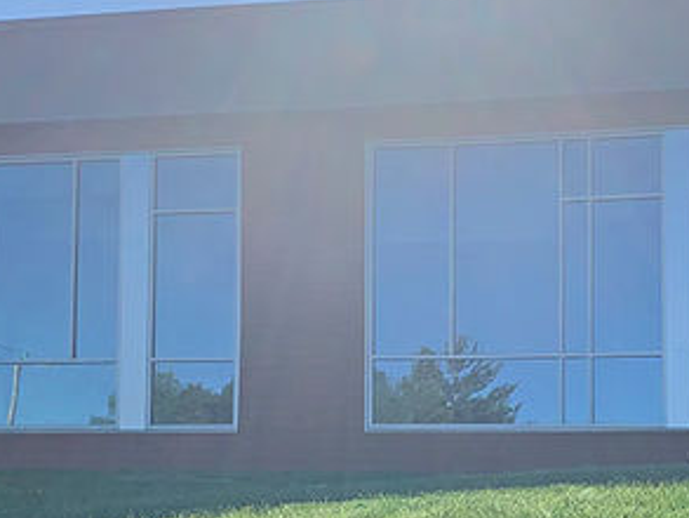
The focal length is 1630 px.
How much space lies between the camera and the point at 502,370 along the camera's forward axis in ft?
58.3

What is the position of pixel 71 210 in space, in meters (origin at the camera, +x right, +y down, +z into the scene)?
(-3.16, -0.57, 19.66)

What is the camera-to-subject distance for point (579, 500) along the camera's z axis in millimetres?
10478

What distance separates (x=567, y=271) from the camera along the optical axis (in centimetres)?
1761

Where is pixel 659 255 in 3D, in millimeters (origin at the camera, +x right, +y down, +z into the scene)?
(3361, -35, 17199)

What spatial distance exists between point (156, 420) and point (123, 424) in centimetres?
39

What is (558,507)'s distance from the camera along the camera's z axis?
10178mm

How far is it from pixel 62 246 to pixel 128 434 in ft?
7.78

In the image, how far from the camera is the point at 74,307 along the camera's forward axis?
19.5 meters

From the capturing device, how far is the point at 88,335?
19.4 meters

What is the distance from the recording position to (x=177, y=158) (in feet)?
63.4

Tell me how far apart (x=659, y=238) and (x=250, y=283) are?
15.3ft

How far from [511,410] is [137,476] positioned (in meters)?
3.98

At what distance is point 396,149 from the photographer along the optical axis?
60.6ft

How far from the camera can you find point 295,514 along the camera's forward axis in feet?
36.0

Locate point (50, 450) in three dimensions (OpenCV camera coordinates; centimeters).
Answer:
(-336, 221, 1946)

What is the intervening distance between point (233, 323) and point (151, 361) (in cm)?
109
